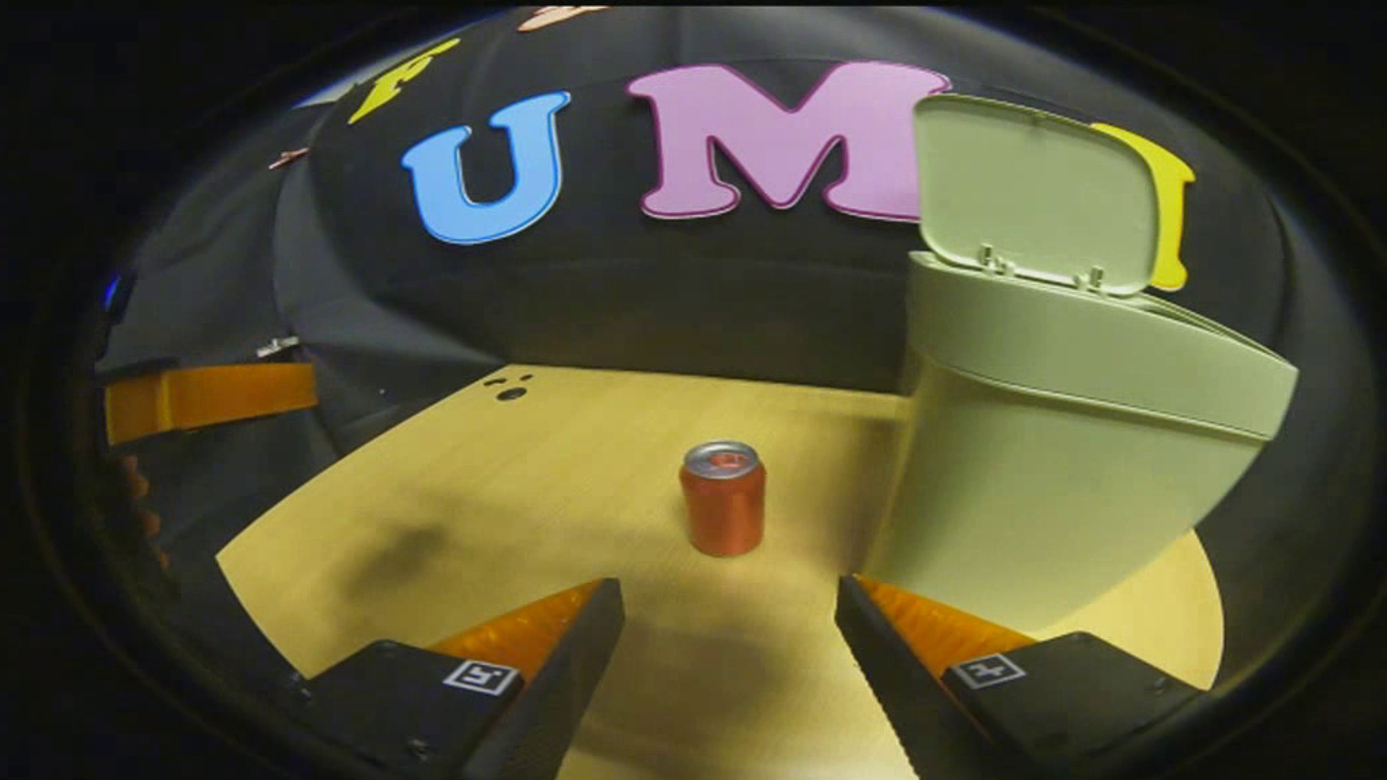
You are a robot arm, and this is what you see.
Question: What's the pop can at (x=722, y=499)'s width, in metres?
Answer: 0.061

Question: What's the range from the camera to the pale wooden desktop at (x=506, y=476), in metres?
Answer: 0.445

